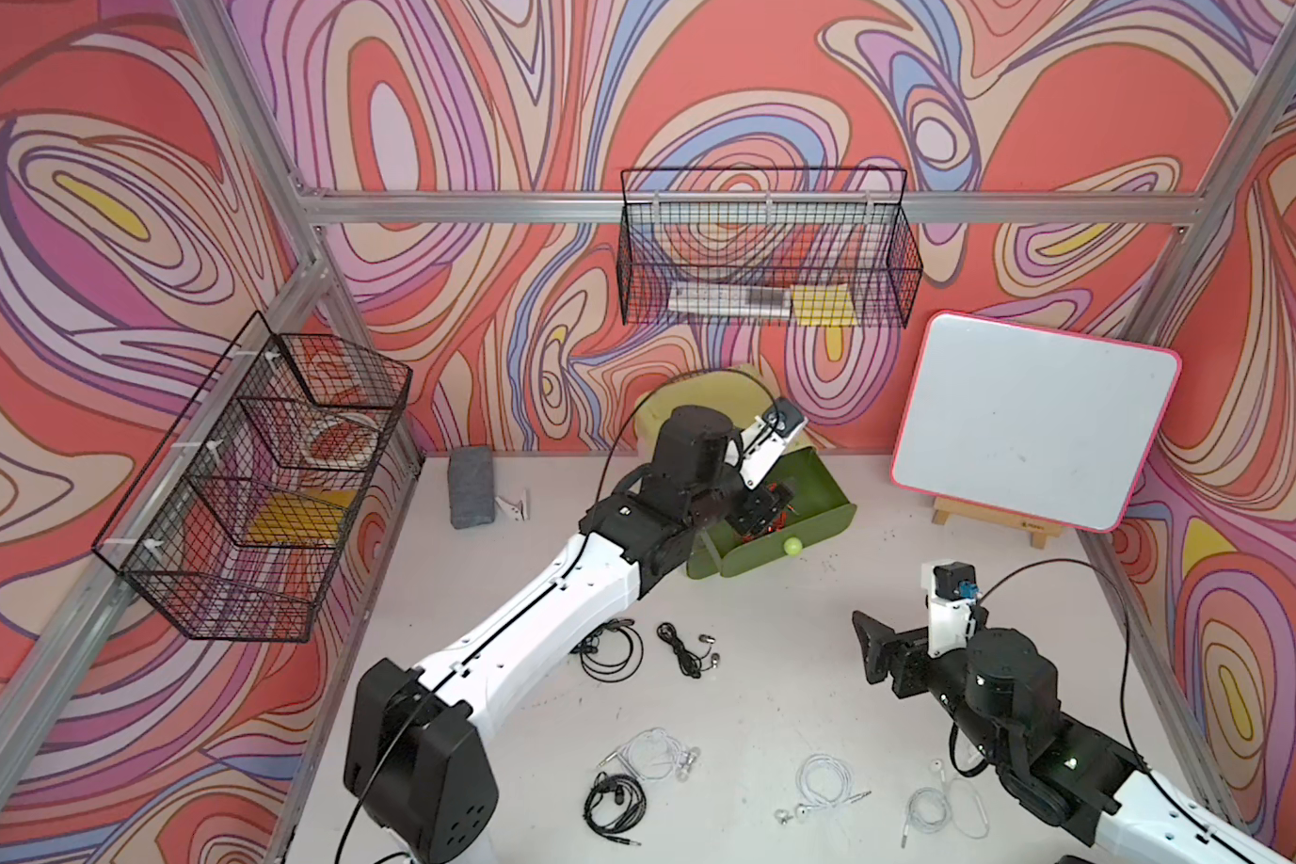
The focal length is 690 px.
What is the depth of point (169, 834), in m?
0.713
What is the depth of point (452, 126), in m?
0.852
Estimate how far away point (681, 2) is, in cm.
76.2
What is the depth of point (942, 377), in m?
1.023
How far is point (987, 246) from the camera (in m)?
0.981
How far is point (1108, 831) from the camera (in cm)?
53.3
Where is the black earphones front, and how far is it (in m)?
(616, 803), 0.844 m
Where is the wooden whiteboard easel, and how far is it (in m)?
(1038, 530), 1.068 m
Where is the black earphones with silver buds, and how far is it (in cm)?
(692, 665), 95.3 cm
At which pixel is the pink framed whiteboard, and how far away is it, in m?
(1044, 430), 1.010 m
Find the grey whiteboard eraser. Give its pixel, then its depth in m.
(470, 470), 1.166 m
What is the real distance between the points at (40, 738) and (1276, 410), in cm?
125.4
